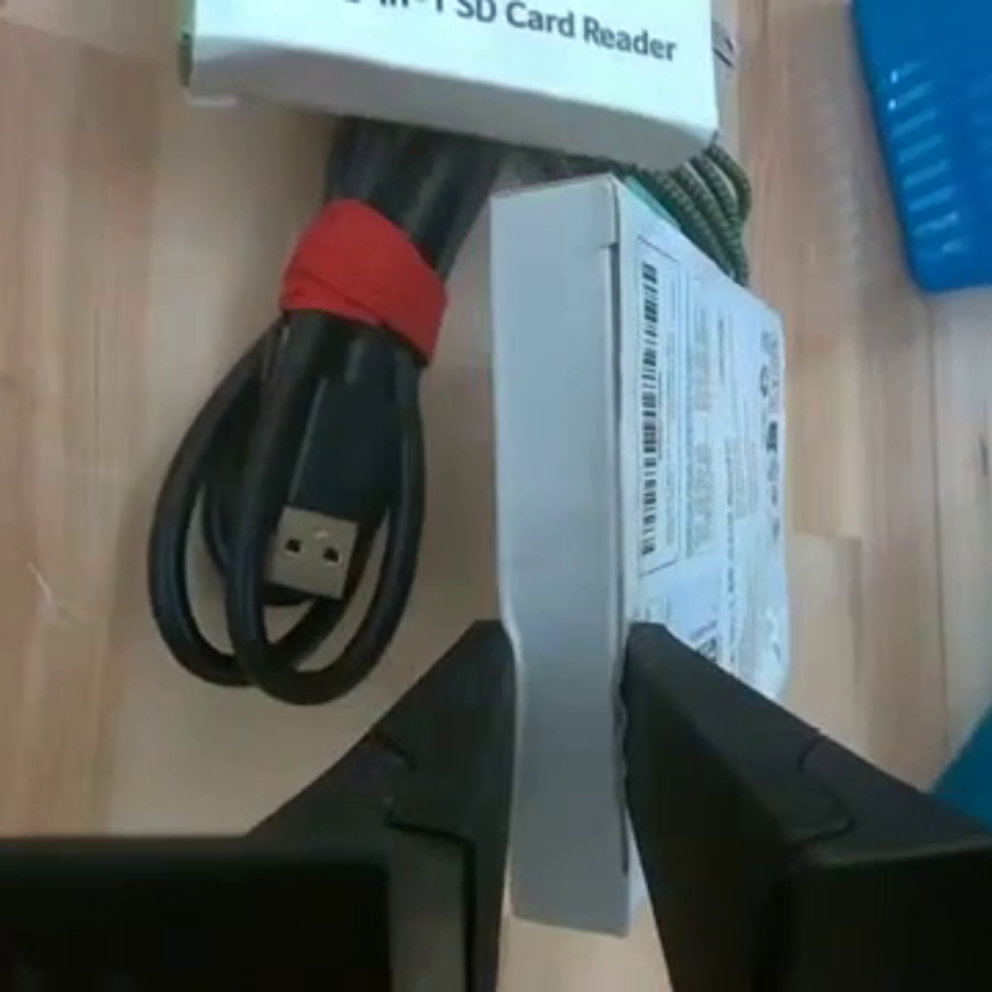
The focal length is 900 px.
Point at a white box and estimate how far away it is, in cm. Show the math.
Location: (577, 78)
Endpoints: (188, 84), (715, 84)
Apparent size = 715 − 188 = 527 px
Actual size ≈ 8.4 cm
Depth = focal length × actual size ÷ apparent size = 900 × 8.4 ÷ 527 = 14.3 cm
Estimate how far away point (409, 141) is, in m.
0.150
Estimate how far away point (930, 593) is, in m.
0.252
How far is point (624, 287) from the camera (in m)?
0.099
